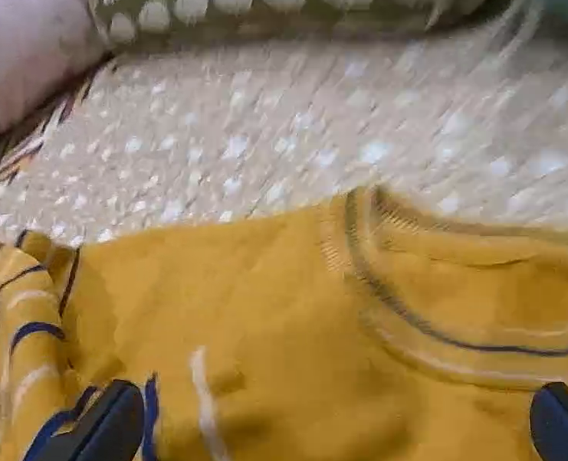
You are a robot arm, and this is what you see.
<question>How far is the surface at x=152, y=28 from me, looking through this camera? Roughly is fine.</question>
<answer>about 43 cm</answer>
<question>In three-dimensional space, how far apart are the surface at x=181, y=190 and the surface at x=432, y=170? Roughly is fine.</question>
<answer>about 15 cm</answer>
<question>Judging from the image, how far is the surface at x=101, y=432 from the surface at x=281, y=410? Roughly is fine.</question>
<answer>about 8 cm</answer>
